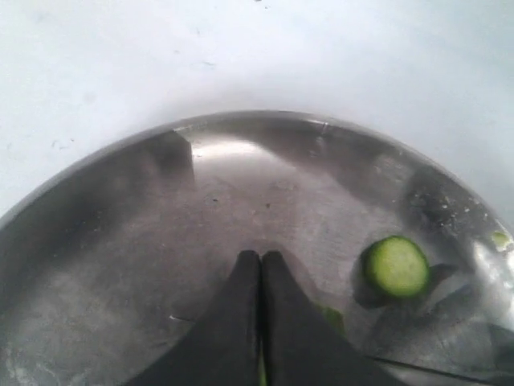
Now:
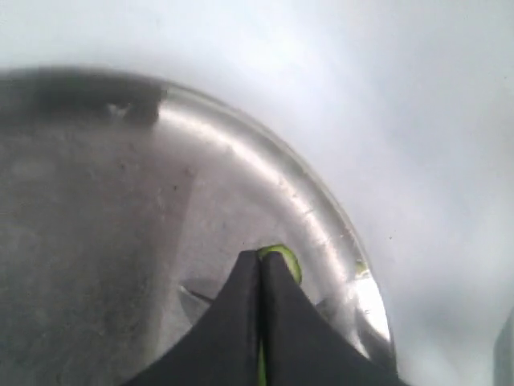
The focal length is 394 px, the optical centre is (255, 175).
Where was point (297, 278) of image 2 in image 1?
[423, 268]
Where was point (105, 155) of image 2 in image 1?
[197, 193]
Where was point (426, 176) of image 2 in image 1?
out of view
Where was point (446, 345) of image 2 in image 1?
out of view
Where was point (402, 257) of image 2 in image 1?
out of view
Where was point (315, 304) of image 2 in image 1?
[454, 291]
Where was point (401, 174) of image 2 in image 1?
out of view
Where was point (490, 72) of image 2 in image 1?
out of view
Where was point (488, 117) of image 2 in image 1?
out of view
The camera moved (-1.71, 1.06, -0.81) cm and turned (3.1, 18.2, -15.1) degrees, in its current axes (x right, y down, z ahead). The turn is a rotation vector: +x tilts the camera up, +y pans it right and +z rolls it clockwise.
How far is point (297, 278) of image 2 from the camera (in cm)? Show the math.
Match in image 1: (423, 268)
Lens distortion: small
Corrected for the turn = (423, 268) rotated by (-3.1, -18.2, 15.1) degrees = (261, 306)
Disparity in x = 261 − 297 = -36 px
Pixels from centre = 261 − 255 = 6 px
Depth = (focal length × move right − pixels from centre × move ahead) ÷ disparity = (394 × (-1.71) − 6 × (-0.81)) ÷ (-36) = (-673.74 − (-4.86)) ÷ (-36) = -668.88 ÷ (-36) = 18.6 cm
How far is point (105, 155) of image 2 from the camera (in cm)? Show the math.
Match in image 1: (197, 193)
Lens distortion: small
Corrected for the turn = (197, 193) rotated by (-3.1, -18.2, 15.1) degrees = (53, 182)
Disparity in x = 53 − 105 = -52 px
Pixels from centre = 53 − 255 = -202 px
Depth = (focal length × move right − pixels from centre × move ahead) ÷ disparity = (394 × (-1.71) − (-202) × (-0.81)) ÷ (-52) = (-673.74 − 163.62) ÷ (-52) = -837.36 ÷ (-52) = 16.1 cm
